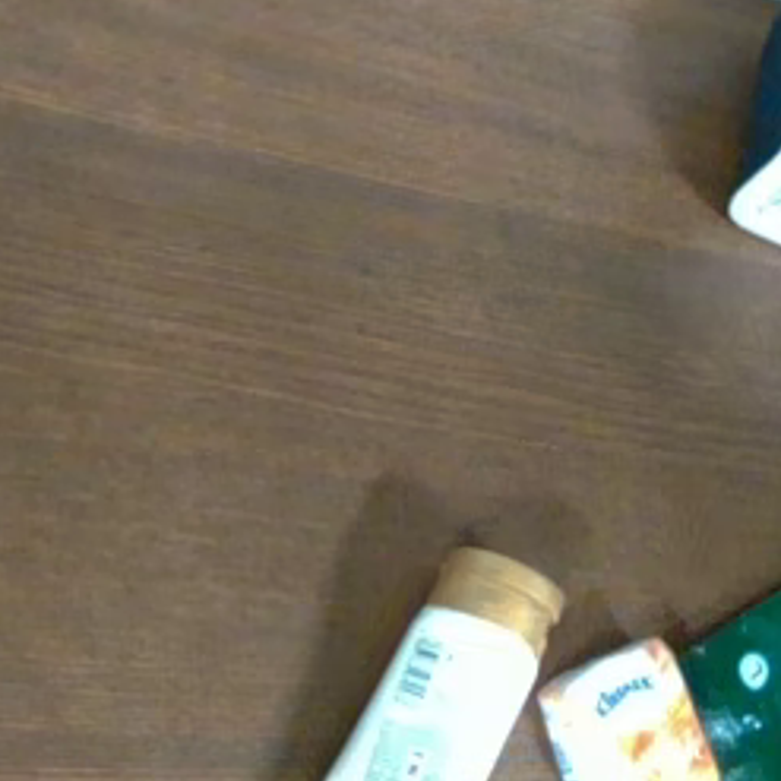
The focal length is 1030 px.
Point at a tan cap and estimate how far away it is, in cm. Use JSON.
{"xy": [494, 589], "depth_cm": 37.2}
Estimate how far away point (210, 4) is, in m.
0.421
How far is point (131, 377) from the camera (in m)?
0.387
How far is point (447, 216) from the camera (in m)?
0.441
